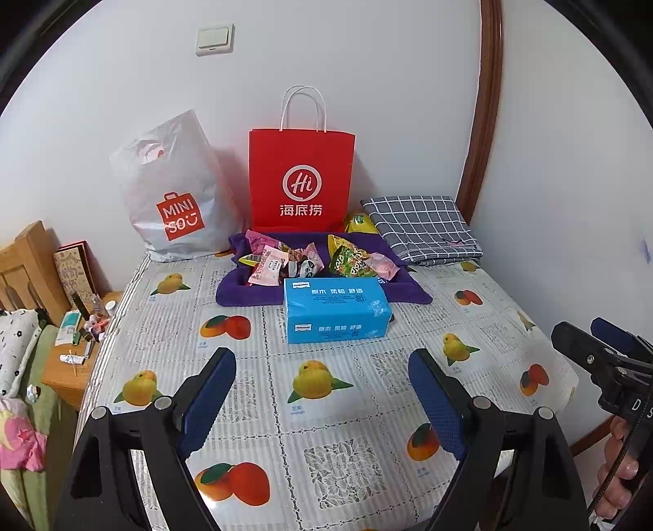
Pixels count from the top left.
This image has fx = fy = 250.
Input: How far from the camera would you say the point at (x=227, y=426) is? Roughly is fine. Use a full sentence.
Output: From the viewpoint of this photo, the point at (x=227, y=426) is 25cm away.
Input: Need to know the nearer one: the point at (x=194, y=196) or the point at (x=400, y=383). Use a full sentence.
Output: Of the two, the point at (x=194, y=196) and the point at (x=400, y=383), the one nearest the camera is the point at (x=400, y=383).
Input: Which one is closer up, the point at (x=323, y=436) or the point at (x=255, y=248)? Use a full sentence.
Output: Measured from the camera, the closer of the point at (x=323, y=436) and the point at (x=255, y=248) is the point at (x=323, y=436).
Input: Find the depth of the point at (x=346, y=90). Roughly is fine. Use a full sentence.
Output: The distance from the camera to the point at (x=346, y=90) is 48cm.
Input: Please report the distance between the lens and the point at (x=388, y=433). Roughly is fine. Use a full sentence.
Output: Along the camera's viewing axis, the point at (x=388, y=433) is 26cm out.
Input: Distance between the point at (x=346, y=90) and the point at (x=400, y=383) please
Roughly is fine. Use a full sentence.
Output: A straight line from the point at (x=346, y=90) to the point at (x=400, y=383) would be 64cm long.
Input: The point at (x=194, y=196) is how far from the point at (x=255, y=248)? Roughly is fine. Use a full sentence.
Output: Taking depth into account, the point at (x=255, y=248) and the point at (x=194, y=196) are 17cm apart.
